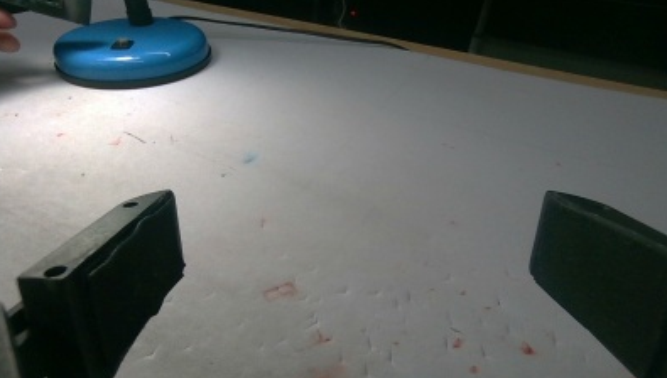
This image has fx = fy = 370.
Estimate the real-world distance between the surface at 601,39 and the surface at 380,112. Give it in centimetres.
That's roughly 116.1 centimetres.

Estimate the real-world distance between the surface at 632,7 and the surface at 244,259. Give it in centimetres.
That's roughly 135.4 centimetres.

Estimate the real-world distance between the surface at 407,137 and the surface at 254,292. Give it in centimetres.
That's roughly 16.7 centimetres.

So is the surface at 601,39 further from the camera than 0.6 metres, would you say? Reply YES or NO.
YES

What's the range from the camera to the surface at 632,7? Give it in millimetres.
It's roughly 1048 millimetres from the lens.

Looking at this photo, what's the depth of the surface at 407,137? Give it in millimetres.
Roughly 273 millimetres from the viewpoint.

